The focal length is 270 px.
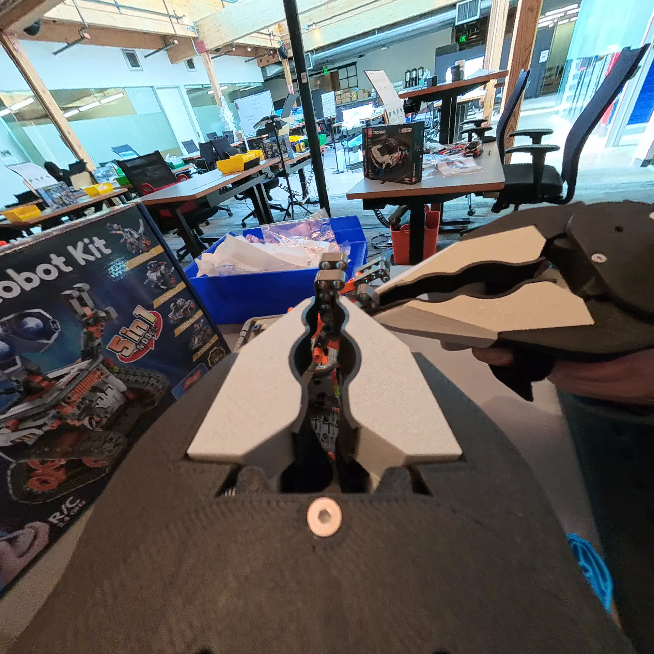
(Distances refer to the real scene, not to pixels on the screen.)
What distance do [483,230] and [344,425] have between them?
14.4 centimetres

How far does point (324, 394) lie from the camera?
0.23m

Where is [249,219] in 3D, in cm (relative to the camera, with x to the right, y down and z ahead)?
(-107.9, -149.2, 382.1)

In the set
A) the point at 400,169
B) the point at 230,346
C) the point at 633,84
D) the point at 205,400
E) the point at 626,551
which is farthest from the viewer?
the point at 633,84

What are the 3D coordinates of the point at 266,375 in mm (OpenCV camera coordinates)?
(-19, 15, 85)

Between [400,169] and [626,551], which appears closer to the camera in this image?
[626,551]

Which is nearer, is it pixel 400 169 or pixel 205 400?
pixel 205 400

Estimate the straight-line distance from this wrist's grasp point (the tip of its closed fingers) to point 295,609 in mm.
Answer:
126

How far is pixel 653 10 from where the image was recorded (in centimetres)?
290.0

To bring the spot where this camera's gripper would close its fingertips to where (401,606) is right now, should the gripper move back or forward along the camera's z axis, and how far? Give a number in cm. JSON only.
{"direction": "back", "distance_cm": 11.2}

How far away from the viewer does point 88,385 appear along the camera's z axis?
0.26m

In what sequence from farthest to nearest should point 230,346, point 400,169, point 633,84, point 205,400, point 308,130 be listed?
point 633,84 > point 400,169 > point 308,130 > point 230,346 > point 205,400

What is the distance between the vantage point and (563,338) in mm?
122

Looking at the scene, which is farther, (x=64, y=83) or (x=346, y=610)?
(x=64, y=83)

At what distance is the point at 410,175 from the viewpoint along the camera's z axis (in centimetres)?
141.2

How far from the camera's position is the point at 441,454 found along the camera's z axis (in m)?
0.06

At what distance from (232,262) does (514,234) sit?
35.4 centimetres

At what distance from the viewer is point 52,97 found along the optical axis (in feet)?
15.54

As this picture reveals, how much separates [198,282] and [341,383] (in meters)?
0.32

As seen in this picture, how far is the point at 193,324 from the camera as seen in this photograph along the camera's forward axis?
0.35 metres

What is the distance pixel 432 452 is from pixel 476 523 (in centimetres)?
1.6

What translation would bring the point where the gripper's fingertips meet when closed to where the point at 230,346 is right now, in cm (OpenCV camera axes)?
(-15.6, 4.8, 29.0)

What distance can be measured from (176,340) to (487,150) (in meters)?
2.18

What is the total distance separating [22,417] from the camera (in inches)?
8.95

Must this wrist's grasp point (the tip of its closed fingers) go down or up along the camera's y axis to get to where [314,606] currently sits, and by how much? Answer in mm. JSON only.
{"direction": "down", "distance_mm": 56}

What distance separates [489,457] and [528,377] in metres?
0.12

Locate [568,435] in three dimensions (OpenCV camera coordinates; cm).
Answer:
(22.2, 10.0, 25.2)
